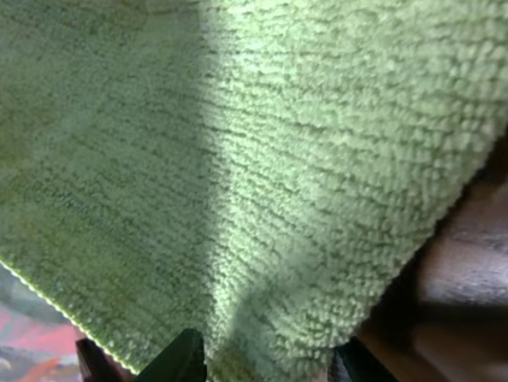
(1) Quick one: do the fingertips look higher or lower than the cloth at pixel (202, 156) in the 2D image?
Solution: lower
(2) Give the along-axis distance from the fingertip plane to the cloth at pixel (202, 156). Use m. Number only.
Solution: 0.03
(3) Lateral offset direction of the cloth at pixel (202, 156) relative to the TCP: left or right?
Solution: left
